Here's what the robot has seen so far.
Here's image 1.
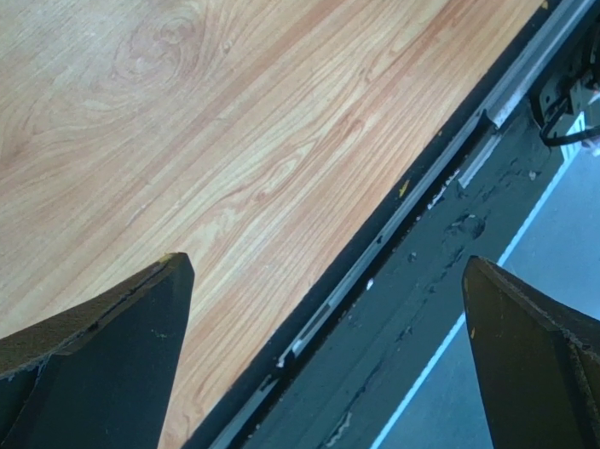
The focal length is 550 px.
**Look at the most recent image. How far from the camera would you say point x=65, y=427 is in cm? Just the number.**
8.2

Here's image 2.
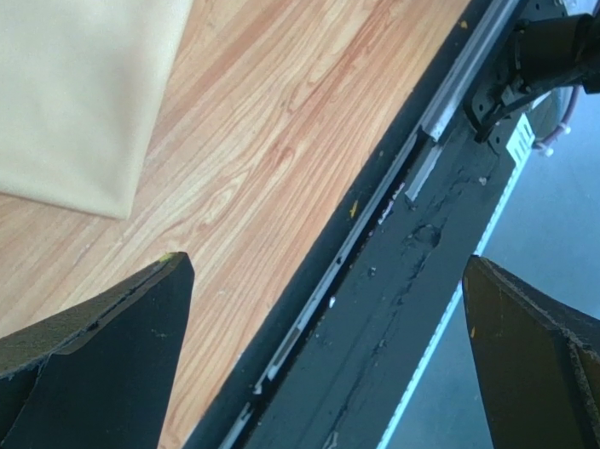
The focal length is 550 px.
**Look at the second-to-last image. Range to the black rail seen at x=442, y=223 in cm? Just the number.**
40.0

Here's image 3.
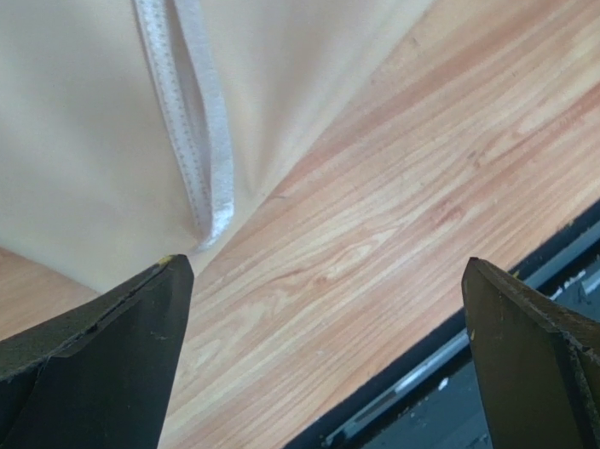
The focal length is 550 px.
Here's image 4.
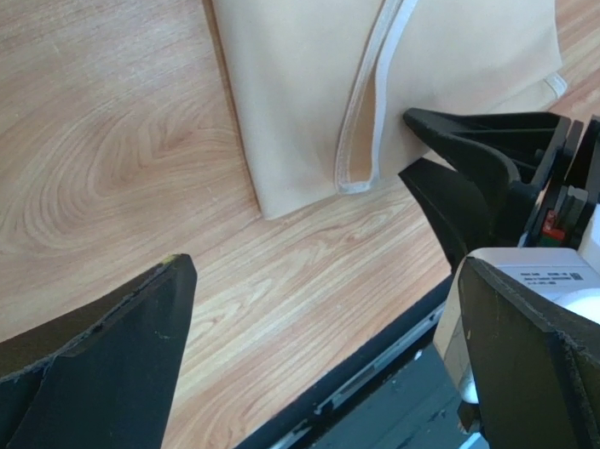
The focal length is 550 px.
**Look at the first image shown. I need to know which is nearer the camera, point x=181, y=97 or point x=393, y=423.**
point x=181, y=97

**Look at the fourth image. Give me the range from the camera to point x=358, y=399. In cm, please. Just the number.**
36.4

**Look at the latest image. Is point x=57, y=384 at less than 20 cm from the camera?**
Yes

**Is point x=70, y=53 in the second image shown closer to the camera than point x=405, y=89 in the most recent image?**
Yes

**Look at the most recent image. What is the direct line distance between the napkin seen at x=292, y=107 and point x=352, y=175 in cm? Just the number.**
5.7

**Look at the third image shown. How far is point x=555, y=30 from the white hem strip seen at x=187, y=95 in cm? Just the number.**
16.9

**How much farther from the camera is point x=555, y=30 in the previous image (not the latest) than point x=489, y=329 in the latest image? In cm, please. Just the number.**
12.3

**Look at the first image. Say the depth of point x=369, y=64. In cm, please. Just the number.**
31.0

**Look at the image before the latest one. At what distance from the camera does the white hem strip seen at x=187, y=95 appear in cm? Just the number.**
19.7

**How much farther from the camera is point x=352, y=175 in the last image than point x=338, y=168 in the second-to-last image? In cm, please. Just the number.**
6.5

